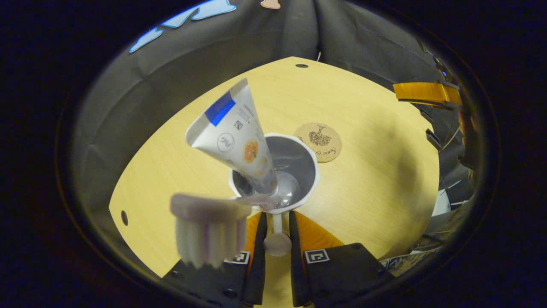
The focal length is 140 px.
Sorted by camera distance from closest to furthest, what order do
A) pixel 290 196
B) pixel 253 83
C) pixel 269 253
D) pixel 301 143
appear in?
pixel 269 253
pixel 301 143
pixel 290 196
pixel 253 83

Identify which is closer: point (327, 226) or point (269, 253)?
point (269, 253)

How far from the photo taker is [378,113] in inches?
12.02

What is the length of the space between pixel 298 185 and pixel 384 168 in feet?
0.713

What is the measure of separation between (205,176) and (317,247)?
0.224 meters

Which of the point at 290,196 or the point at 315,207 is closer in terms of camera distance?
the point at 290,196

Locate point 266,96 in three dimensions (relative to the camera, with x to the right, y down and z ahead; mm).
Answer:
(-20, -182, 337)

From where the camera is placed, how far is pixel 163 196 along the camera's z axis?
0.200 m

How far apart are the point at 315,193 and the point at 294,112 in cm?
20.8

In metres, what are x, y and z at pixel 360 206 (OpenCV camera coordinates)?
(0.154, 0.103, 0.191)

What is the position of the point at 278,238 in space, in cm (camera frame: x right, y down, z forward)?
(0.3, 7.1, 8.6)

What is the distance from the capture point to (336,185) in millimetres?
213

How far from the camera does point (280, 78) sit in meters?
0.388

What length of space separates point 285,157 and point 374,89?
1.854 ft

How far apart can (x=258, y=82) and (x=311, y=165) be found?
0.388 metres

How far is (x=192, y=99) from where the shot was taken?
404mm

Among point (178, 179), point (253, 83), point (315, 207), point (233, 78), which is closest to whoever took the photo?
point (315, 207)

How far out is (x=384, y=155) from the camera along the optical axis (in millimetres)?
239

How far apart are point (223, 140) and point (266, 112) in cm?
26.8

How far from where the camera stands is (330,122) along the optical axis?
0.285 metres

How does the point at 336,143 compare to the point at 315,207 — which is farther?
the point at 336,143

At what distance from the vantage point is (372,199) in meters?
0.195

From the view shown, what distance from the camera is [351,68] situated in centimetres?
53.3
